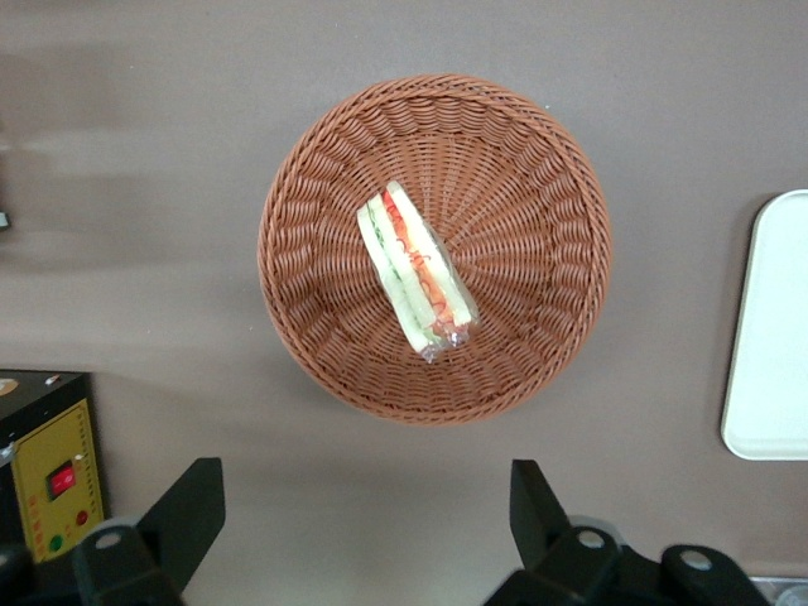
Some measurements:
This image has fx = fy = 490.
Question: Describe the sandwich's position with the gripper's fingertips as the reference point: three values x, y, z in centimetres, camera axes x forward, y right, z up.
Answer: (19.7, 1.9, 7.3)

